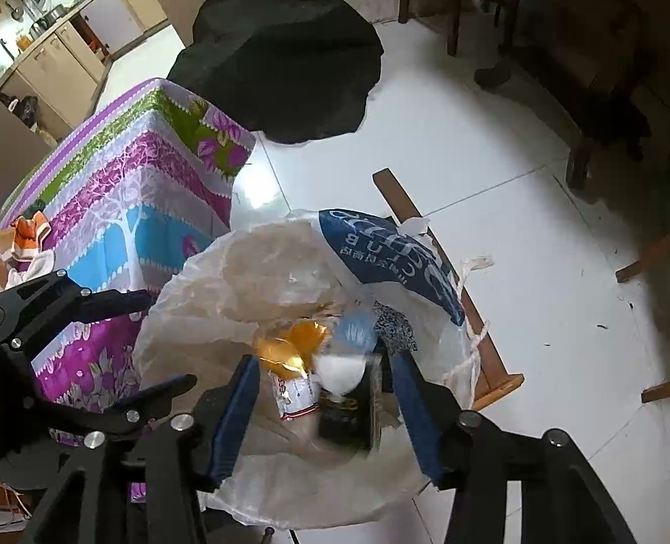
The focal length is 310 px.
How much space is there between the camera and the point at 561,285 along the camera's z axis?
0.646m

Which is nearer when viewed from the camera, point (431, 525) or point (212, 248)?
point (212, 248)

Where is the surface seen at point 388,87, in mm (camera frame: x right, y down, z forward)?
(198, -678, 982)

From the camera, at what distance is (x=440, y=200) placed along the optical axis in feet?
2.572

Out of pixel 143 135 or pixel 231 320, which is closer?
pixel 231 320

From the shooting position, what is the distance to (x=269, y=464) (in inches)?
8.57

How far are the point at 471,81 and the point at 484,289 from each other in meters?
0.829

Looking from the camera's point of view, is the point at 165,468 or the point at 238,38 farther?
the point at 238,38

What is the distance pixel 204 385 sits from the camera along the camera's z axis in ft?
0.790

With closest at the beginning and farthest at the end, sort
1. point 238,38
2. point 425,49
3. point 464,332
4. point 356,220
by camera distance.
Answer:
1. point 464,332
2. point 356,220
3. point 238,38
4. point 425,49

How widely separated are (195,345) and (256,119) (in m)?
0.895

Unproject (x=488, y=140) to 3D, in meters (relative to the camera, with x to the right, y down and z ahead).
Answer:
(0.482, -0.418, 0.832)

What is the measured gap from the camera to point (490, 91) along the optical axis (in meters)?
0.911

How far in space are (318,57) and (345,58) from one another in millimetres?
108

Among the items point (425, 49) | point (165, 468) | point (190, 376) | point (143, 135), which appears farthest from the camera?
point (425, 49)

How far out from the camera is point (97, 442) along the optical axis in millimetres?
55

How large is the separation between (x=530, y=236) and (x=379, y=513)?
778 millimetres

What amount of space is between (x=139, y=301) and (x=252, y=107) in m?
0.914

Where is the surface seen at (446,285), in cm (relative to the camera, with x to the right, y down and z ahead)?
(7.6, 0.9, 20.3)

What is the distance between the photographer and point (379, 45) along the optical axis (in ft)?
3.391

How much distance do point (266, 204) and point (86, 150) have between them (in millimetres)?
557

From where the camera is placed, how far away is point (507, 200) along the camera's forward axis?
0.753 m

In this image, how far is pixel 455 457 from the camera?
0.214 feet
